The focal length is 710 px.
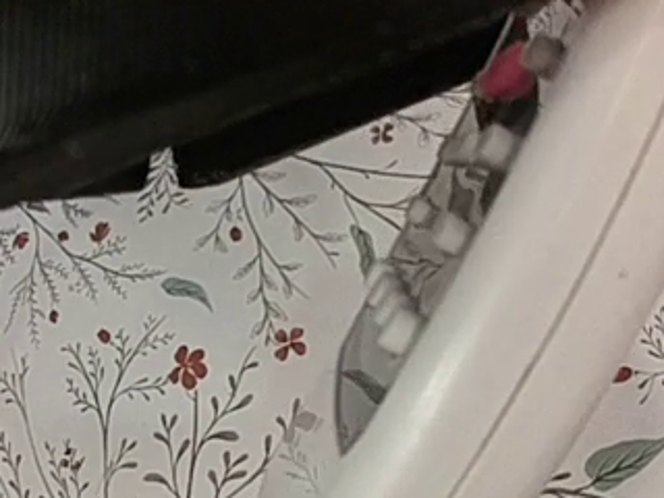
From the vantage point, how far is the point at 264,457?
262 mm

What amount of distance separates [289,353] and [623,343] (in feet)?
0.760

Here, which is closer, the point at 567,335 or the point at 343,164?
the point at 567,335

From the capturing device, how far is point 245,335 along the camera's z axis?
0.952 ft

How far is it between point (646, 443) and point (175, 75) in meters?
0.225

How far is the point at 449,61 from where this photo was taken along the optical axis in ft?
0.312

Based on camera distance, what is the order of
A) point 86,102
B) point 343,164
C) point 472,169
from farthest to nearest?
point 343,164
point 472,169
point 86,102

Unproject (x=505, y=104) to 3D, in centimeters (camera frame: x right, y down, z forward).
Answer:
(1.7, -1.4, 6.6)

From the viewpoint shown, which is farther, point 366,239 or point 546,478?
point 366,239

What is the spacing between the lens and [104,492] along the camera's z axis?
276 millimetres

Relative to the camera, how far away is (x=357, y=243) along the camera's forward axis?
0.961 ft

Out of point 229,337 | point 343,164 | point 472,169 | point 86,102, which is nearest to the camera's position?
point 86,102

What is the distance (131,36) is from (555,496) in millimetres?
223

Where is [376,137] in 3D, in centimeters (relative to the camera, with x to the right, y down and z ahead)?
(2.0, -5.0, 31.6)

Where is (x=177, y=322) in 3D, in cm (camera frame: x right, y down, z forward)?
(-6.7, 3.3, 30.5)

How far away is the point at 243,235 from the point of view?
31.5 centimetres

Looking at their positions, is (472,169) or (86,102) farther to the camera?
(472,169)

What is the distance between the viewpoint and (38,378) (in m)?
0.317

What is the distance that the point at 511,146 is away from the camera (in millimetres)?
62

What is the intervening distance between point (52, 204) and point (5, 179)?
354mm

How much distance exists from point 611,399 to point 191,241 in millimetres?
195

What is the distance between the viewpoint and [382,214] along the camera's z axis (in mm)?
295

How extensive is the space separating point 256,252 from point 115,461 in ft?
0.360
